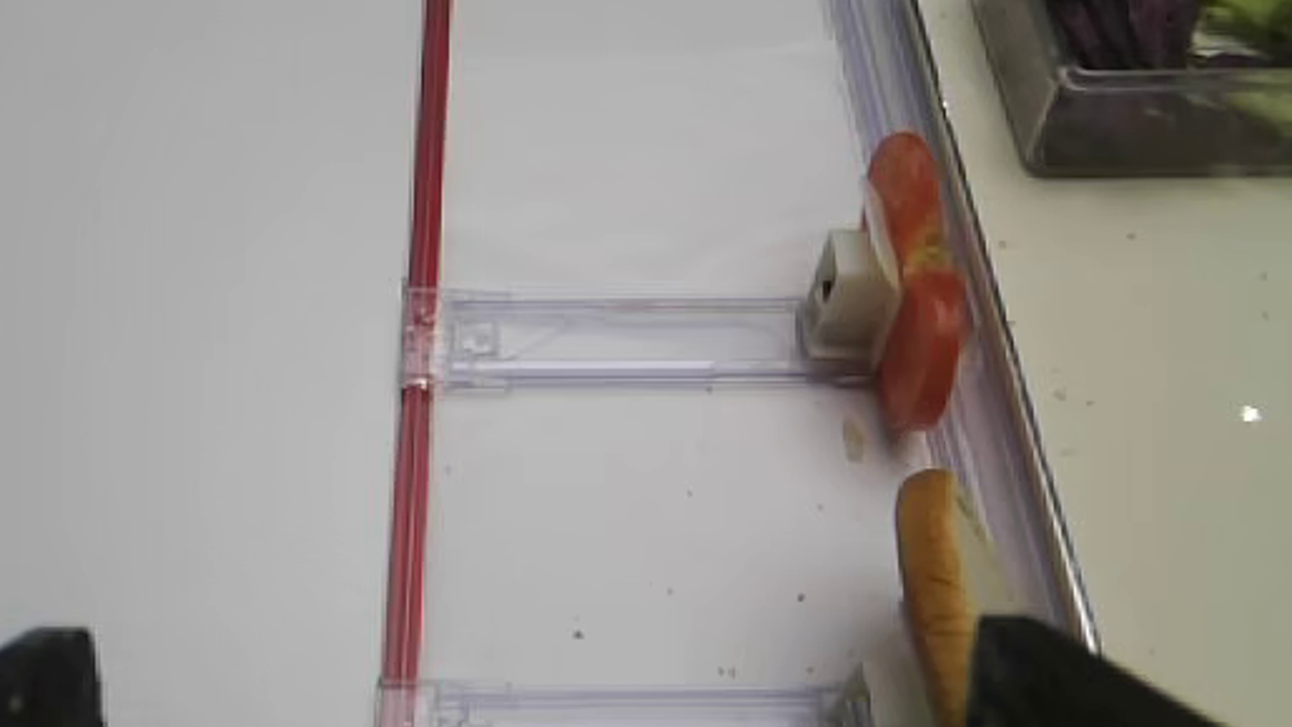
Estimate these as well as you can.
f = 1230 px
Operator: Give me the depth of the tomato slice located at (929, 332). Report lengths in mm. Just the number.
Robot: 343
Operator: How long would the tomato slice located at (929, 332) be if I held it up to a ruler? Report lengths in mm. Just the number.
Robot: 49
